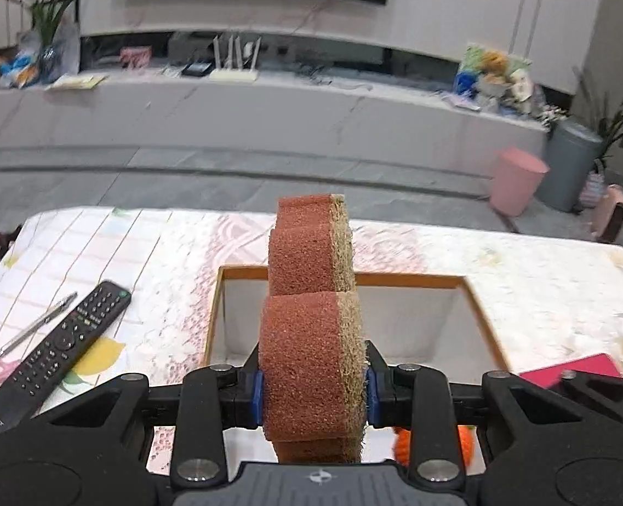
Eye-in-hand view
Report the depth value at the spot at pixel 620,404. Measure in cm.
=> Its depth is about 12.2 cm.
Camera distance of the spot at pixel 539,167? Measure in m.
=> 1.420 m from the camera.
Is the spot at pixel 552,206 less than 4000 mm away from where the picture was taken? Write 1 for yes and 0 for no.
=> 1
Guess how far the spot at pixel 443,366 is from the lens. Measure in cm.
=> Somewhere near 35.4 cm.
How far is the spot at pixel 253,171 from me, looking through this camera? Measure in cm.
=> The depth is 155.1 cm.
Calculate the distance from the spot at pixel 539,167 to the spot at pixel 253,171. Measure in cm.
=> Close to 112.7 cm.
